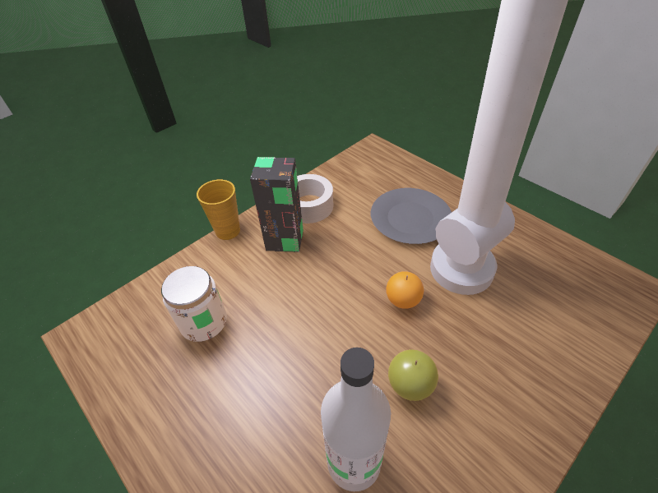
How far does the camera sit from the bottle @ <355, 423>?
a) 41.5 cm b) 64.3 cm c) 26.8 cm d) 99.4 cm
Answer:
a
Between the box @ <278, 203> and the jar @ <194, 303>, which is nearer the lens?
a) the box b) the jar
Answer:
b
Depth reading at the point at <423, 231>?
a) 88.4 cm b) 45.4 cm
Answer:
a
